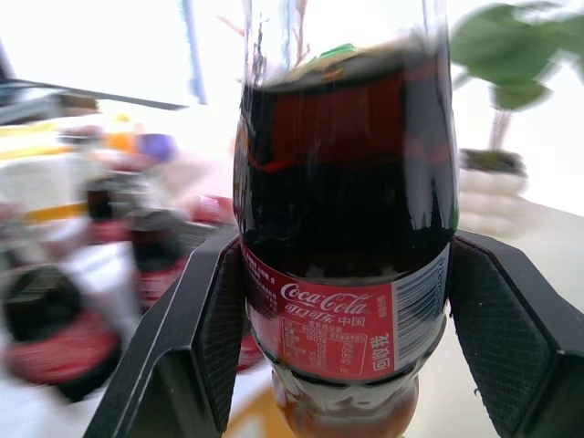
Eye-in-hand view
Estimate how far from the lens the spot at pixel (x=391, y=267) is. around 2.5 inches
What's the camera's distance to the spot at pixel (x=250, y=273)? around 3.0 inches
Pick the farther one: the spot at pixel (x=286, y=412) or the spot at pixel (x=237, y=192). the spot at pixel (x=286, y=412)
How much distance separates the camera from the spot at pixel (x=502, y=333)? around 2.6 inches
